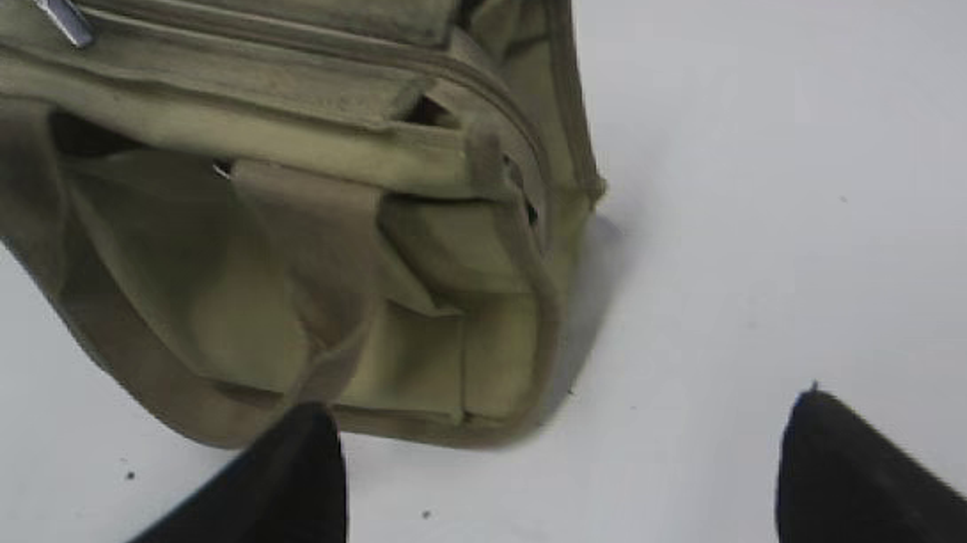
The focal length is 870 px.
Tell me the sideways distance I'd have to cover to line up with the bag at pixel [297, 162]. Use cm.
left by 7.8 cm
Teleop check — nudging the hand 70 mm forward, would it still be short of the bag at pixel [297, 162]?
yes
